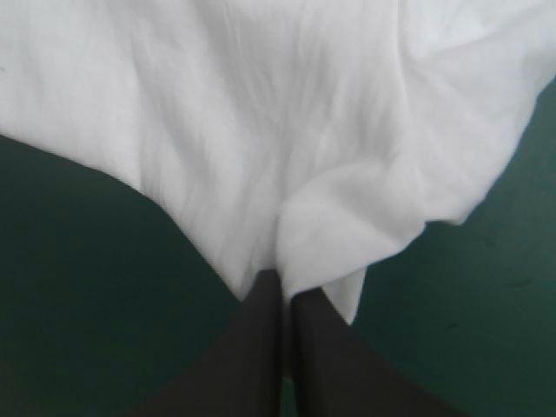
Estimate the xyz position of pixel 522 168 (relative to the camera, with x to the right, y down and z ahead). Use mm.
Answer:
(93, -8, 164)

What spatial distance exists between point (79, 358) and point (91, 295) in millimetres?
38

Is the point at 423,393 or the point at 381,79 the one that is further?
the point at 381,79

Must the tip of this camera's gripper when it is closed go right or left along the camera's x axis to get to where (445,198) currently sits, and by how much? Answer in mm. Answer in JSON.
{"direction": "right", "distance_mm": 59}

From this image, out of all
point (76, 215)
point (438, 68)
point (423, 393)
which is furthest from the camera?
point (76, 215)

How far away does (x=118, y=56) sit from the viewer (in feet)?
0.618

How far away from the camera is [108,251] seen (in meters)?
0.212

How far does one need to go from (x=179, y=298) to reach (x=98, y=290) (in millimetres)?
44

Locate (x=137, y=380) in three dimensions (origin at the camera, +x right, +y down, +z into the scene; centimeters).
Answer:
(-7.2, 9.9, 22.2)

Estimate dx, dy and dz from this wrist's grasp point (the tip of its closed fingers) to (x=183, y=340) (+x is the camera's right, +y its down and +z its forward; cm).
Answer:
(-4.7, 4.2, 9.0)

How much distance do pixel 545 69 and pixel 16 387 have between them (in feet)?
0.982

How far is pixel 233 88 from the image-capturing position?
175 millimetres

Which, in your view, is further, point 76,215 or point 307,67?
point 76,215

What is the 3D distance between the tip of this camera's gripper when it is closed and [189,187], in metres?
0.079

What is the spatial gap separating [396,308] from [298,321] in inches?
4.16

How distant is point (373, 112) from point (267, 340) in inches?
3.84

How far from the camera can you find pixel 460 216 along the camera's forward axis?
0.164 metres

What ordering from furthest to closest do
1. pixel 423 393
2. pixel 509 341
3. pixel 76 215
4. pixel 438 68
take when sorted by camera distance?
pixel 76 215, pixel 509 341, pixel 438 68, pixel 423 393

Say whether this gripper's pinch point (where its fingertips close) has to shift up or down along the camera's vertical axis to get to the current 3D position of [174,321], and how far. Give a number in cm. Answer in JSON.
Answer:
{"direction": "down", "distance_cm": 3.3}

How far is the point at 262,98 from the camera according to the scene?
0.172m

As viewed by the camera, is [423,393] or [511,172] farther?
[511,172]

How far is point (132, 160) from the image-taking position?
191 millimetres

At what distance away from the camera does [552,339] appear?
172 millimetres

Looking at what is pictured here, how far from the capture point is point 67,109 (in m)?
0.193

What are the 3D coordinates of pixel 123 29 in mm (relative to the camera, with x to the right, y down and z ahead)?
(-66, -68, 186)

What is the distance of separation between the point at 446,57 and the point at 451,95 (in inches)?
0.52

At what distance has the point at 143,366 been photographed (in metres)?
0.220
